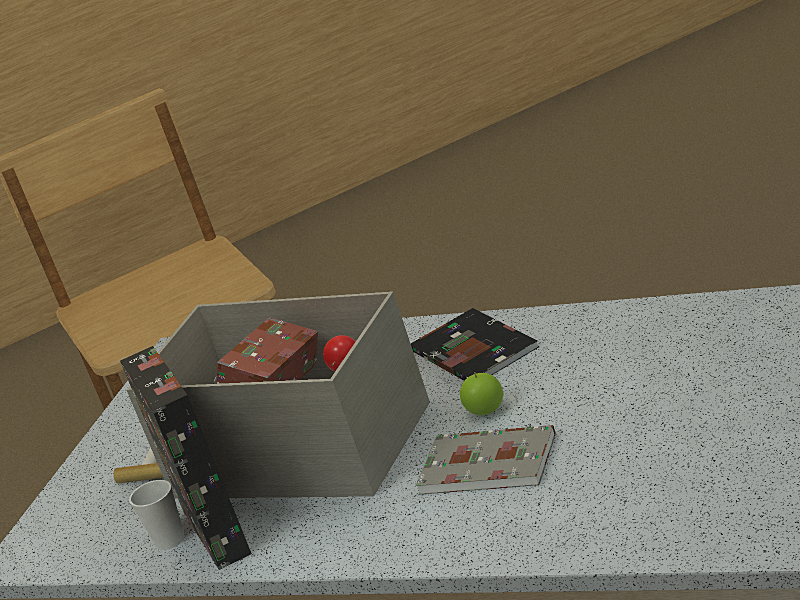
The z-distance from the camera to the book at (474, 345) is 3.14 m.
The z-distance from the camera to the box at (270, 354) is 2.92 m.
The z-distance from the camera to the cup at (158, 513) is 2.83 m.
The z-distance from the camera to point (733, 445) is 2.68 m.
